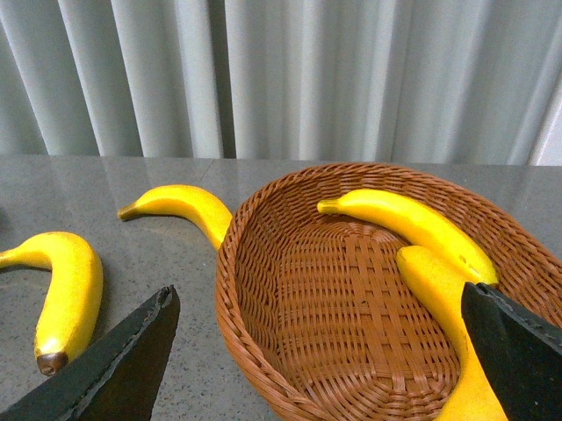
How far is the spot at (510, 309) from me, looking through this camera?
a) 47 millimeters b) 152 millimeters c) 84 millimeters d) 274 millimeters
c
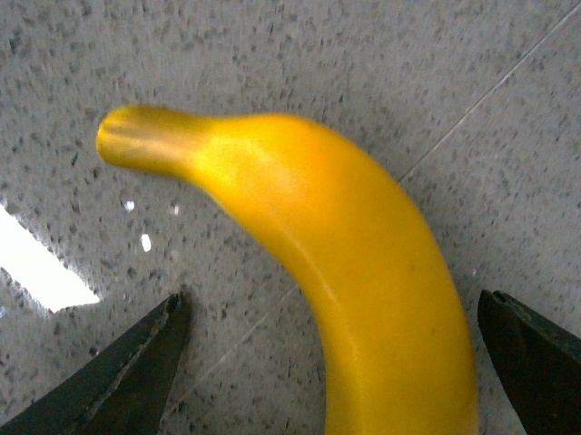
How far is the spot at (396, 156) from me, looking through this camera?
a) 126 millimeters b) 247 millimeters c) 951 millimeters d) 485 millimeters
a
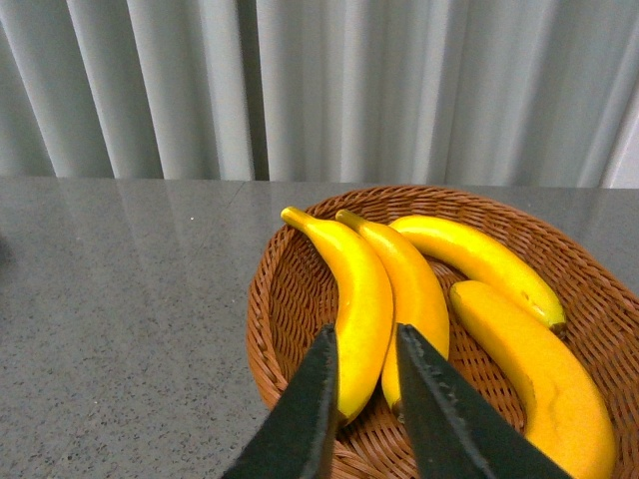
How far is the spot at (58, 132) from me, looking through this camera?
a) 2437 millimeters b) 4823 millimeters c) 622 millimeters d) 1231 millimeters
c
